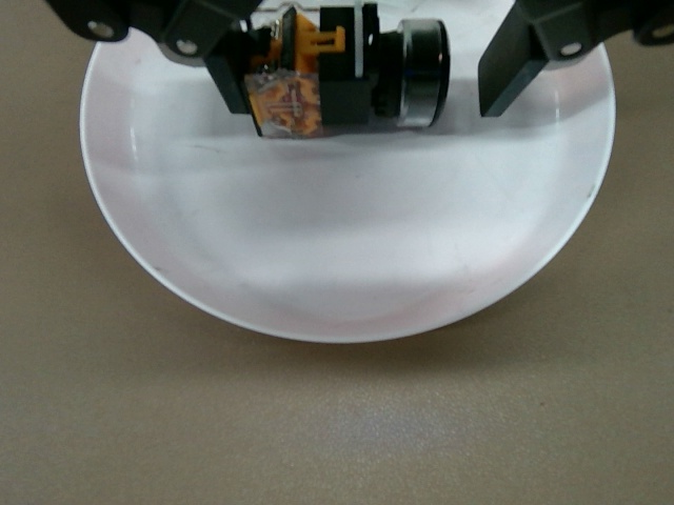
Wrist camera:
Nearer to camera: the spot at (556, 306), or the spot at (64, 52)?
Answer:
spot at (556, 306)
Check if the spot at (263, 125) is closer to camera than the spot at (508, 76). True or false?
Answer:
false
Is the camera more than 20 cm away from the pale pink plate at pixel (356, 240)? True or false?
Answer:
false
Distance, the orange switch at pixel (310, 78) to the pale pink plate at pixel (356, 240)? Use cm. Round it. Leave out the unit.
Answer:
5
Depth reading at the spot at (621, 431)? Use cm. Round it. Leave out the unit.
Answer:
12
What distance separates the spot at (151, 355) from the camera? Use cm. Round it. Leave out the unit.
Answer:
14
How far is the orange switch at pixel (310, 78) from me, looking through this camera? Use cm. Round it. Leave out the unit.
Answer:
13
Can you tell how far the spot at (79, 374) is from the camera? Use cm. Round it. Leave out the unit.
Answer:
14
